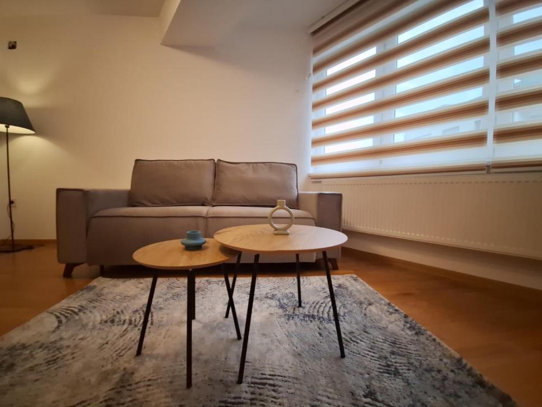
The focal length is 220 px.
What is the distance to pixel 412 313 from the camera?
1.15 meters

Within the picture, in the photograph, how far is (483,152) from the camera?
1.57 m

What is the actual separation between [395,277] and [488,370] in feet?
2.88

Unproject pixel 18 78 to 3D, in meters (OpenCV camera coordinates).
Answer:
(-2.71, -1.33, 2.39)

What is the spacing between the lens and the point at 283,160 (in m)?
2.70

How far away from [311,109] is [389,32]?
0.97m

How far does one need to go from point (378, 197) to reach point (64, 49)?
3607mm

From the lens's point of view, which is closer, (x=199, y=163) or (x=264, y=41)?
(x=199, y=163)

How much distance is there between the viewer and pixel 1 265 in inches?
69.5

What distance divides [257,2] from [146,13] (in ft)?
4.03

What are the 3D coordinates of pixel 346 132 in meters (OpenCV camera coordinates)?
(0.77, -0.72, 2.30)

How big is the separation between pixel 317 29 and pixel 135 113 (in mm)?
2236

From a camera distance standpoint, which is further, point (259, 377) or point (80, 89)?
point (80, 89)

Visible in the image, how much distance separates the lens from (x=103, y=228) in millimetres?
1525

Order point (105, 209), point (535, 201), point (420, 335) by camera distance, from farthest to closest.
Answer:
point (105, 209), point (535, 201), point (420, 335)

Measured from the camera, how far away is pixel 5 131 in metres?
2.28

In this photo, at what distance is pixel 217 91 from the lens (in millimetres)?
2570

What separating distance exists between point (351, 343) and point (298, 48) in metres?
2.95

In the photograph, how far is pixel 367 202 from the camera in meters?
2.06

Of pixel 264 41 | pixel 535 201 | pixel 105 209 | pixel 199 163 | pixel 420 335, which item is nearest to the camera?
pixel 420 335

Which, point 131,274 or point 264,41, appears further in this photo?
point 264,41

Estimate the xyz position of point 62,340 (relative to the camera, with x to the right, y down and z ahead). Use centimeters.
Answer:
(-83, 54, 88)

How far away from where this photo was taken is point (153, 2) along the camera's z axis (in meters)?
2.26
